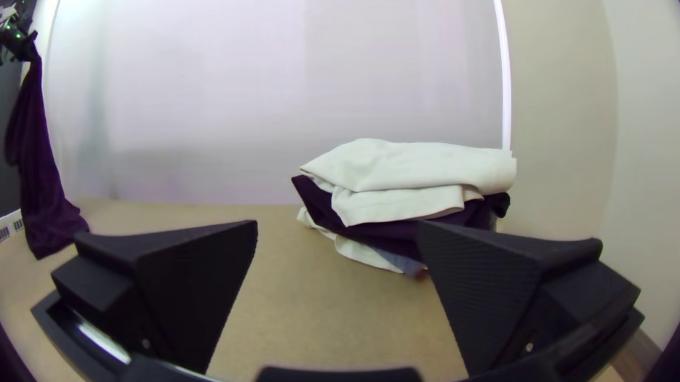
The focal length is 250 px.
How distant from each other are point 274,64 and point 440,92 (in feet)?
1.434

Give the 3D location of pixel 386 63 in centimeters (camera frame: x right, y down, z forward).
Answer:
(11.8, -31.7, 55.9)

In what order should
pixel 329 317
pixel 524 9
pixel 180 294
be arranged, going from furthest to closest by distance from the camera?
pixel 524 9
pixel 329 317
pixel 180 294

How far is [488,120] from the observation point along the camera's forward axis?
0.612m

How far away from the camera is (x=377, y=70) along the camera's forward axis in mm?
564

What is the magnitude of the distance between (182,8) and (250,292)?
0.758m

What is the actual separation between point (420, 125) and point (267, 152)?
0.405 m

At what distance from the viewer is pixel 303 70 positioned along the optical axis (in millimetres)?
559

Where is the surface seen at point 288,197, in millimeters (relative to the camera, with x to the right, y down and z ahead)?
(-137, 20, 657)

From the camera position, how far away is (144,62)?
512mm

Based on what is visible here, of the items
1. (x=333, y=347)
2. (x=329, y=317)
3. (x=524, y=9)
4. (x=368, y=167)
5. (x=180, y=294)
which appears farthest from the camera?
(x=524, y=9)

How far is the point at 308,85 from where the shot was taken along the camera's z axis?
1.875 ft

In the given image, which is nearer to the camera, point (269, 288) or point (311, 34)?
point (269, 288)

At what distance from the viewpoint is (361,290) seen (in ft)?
0.934

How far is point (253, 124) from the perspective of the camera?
1.958 feet

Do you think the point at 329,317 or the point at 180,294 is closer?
the point at 180,294

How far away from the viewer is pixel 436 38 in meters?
0.535

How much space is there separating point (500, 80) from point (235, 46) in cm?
75.4

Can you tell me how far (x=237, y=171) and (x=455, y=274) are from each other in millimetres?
643

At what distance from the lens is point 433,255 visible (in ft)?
0.297

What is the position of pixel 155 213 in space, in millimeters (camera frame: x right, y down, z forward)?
(-455, 71, 494)

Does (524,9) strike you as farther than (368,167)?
Yes

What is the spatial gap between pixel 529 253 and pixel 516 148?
2.567ft
